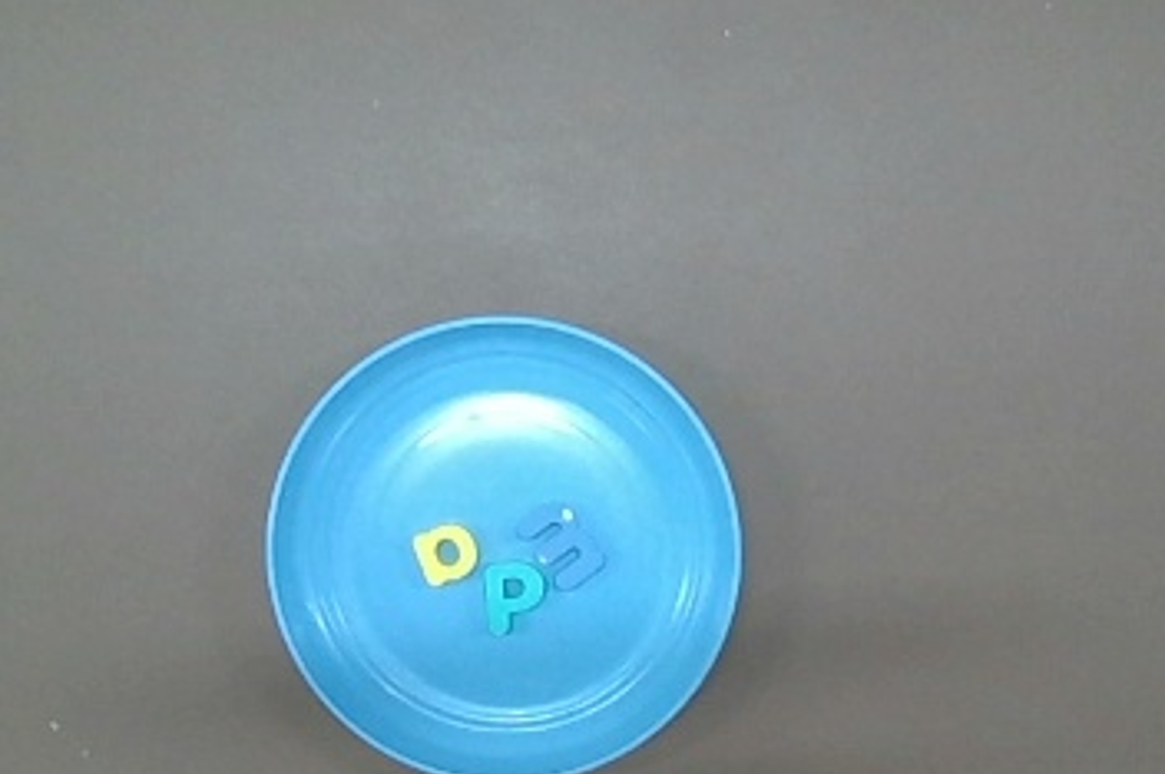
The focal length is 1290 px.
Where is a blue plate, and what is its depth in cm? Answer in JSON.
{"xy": [504, 537], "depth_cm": 55.4}
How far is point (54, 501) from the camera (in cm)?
55.4
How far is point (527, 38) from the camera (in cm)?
53.9
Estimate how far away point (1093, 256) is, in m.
0.557
